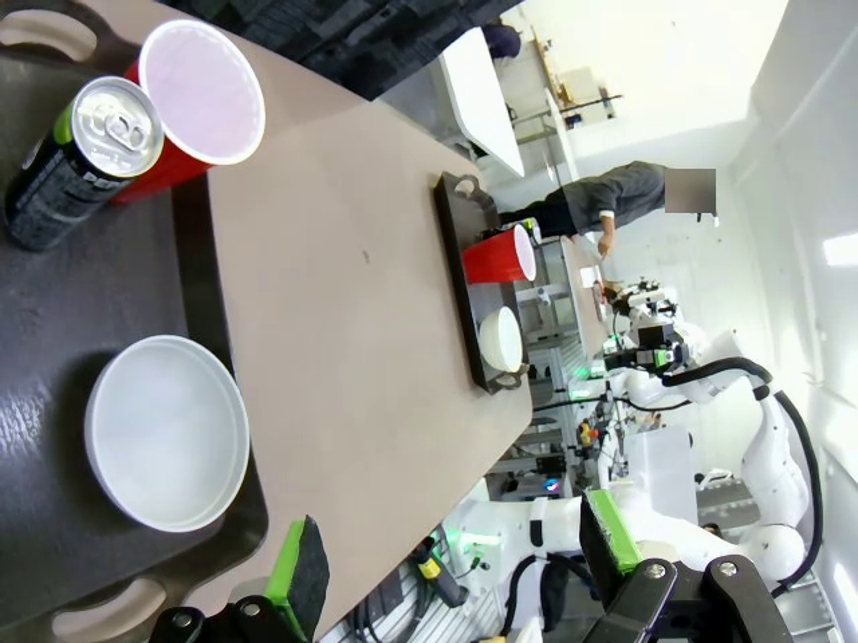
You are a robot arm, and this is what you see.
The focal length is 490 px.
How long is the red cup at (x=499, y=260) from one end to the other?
About 4.9 inches.
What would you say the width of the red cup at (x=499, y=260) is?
About 3.2 inches.
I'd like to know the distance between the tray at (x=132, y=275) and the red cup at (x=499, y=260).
About 24.5 inches.
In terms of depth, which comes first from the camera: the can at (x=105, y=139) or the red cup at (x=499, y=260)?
The can.
